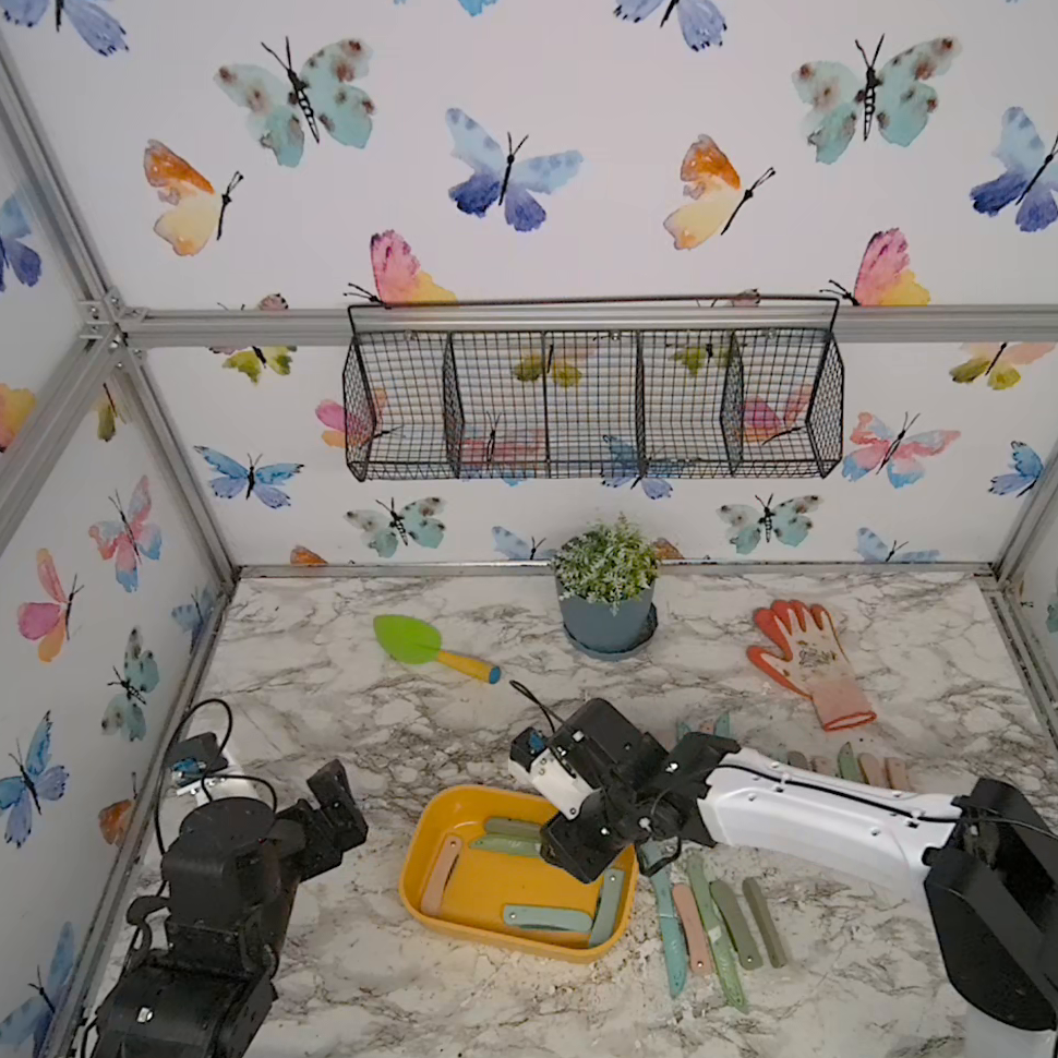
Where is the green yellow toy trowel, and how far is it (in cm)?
(411, 640), 115.9 cm
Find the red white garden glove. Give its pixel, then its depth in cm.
(806, 649), 111.3 cm
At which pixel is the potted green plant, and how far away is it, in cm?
(606, 575), 101.0 cm
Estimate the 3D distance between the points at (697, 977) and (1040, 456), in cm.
83.3
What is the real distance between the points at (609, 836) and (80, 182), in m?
0.855
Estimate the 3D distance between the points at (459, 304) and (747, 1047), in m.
0.868
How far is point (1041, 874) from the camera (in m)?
0.500
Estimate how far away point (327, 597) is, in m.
1.209
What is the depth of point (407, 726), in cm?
105.8
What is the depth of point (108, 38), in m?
0.758
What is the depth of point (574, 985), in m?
0.852
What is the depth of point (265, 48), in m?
0.768
